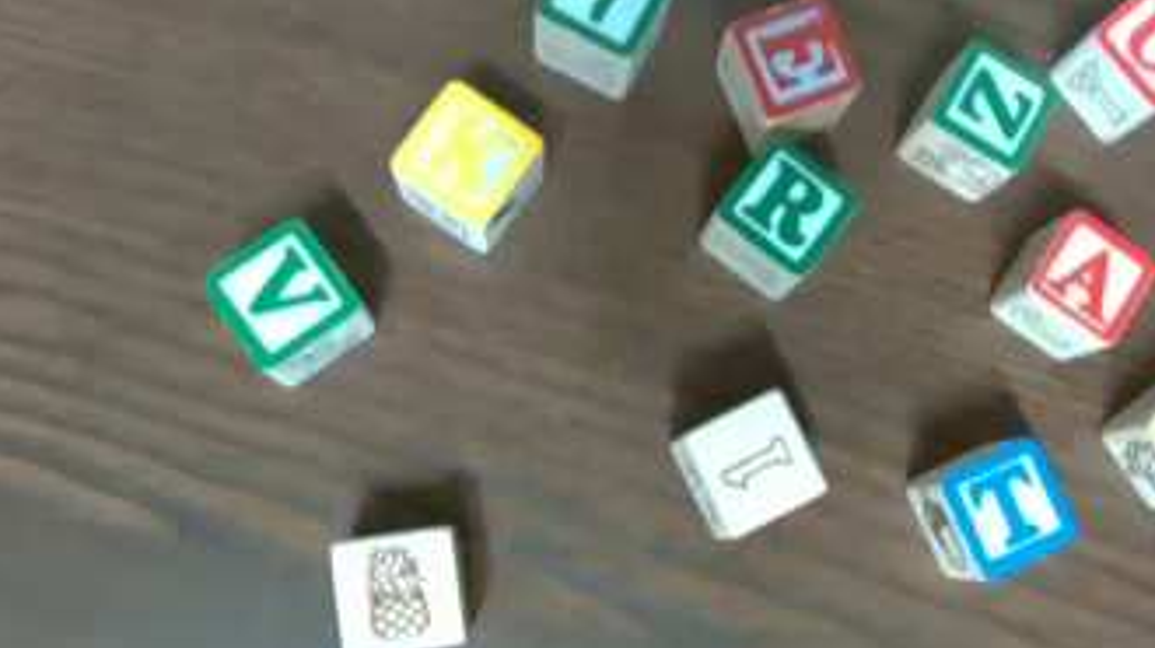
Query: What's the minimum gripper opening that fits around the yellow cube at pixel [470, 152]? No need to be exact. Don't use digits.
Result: thirty-four millimetres
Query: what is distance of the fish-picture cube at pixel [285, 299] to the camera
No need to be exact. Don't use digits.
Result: two hundred ninety millimetres
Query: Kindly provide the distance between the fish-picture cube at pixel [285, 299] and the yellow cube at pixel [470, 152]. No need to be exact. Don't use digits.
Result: sixty-one millimetres
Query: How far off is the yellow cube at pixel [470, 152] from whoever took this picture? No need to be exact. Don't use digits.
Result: three hundred millimetres
